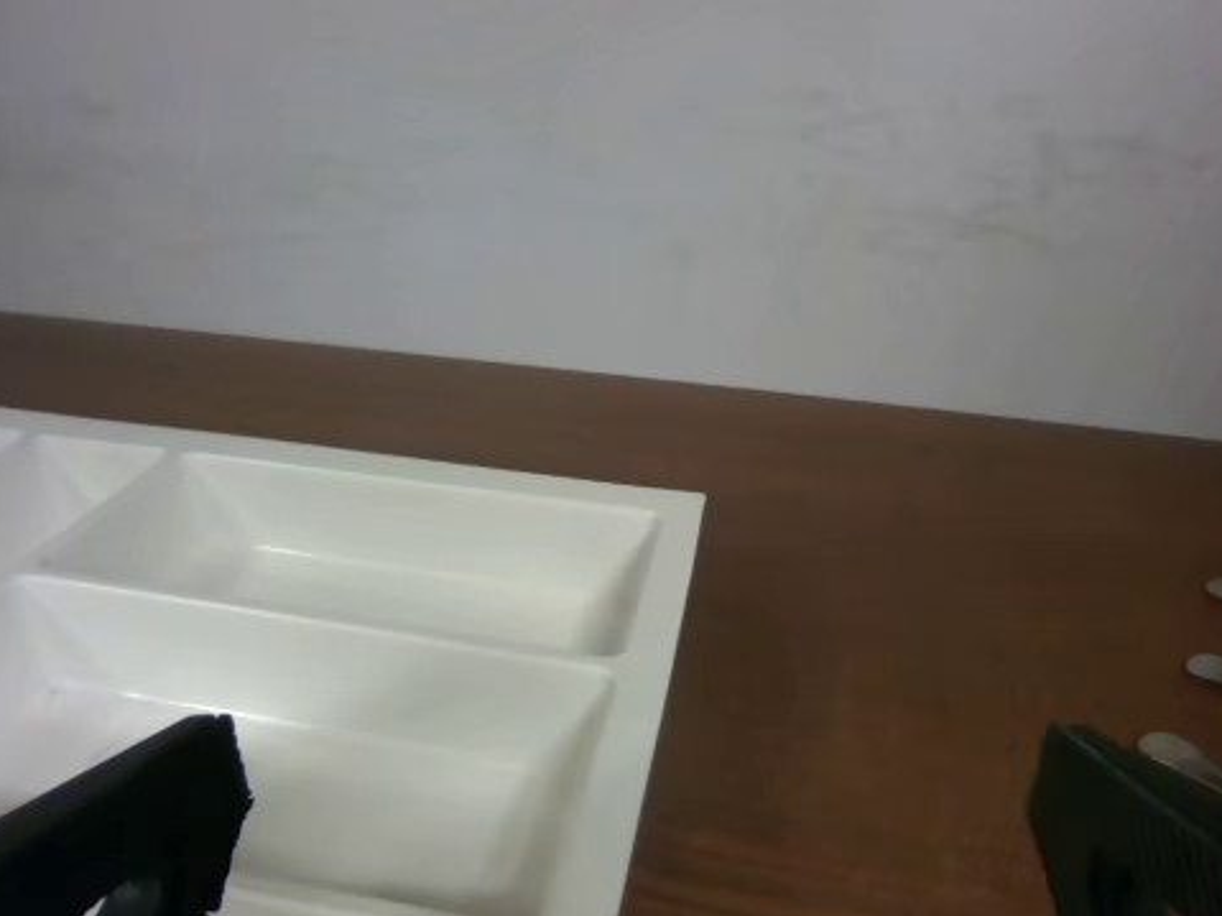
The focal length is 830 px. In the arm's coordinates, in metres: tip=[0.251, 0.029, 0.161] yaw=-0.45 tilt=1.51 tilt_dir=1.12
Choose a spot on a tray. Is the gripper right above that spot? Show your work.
Tray: pixel (123, 526)
Spot straight below the gripper: below the picture
Gap right in the picture ≈ -0.226 m
Gap up in the picture ≈ 0.242 m
Picture right, in the arm's axes = (cos(yaw), sin(yaw)) = (cos(-0.45), sin(-0.45)) = (0.900, -0.435)
Picture up, in the arm's axes = (-sin(yaw), cos(yaw)) = (0.435, 0.900)
Move = gap right × picture right + gap up × picture up = -0.226 × (0.900, -0.435) + 0.242 × (0.435, 0.900) = (-0.098, 0.316) m
New position = tip + move = (0.251, 0.029) + (-0.098, 0.316) = (0.153, 0.345) m
Length of the move = √((-0.098)² + 0.316²) = 0.331 m
Lined up (within 0.02 m)? 0.331 ≥ 0.02, so no
